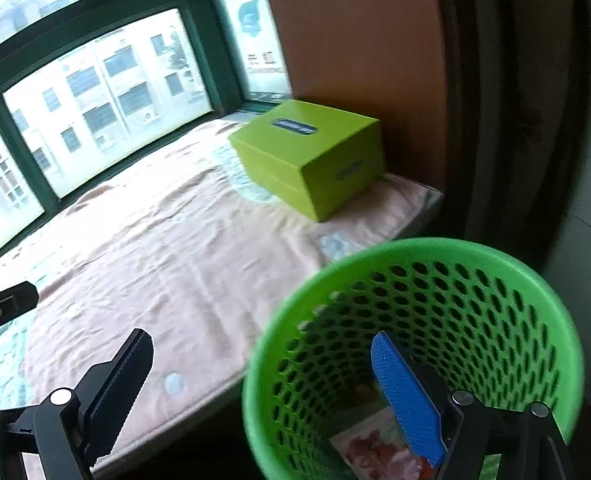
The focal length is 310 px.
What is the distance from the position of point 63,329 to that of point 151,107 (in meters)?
0.71

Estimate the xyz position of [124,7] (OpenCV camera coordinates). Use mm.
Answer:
(-437, -643, 556)

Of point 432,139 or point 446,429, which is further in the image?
point 432,139

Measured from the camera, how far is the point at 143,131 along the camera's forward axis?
2.659 ft

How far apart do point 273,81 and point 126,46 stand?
55.2 cm

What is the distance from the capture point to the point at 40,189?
63.1 centimetres

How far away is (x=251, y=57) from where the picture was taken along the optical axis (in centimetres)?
105.2

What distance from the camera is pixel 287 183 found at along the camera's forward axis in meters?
0.40

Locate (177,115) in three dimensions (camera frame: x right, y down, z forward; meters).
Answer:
(-0.362, -0.397, 0.862)

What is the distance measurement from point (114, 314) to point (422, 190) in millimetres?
454

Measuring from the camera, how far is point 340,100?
1.470 ft

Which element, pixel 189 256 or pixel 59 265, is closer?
pixel 189 256

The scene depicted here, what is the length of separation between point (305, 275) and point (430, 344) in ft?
0.62

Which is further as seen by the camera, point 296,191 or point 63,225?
point 63,225

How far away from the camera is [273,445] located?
179mm

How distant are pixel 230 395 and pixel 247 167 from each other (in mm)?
371

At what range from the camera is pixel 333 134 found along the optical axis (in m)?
0.38

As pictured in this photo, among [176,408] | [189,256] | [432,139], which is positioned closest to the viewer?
[176,408]

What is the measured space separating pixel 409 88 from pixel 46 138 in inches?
34.24

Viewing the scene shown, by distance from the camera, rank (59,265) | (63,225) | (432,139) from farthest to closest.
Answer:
(63,225) → (59,265) → (432,139)

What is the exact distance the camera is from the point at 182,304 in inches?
13.53

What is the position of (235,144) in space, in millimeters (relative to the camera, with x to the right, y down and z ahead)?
(-97, -158, 485)

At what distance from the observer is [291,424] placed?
0.770 ft
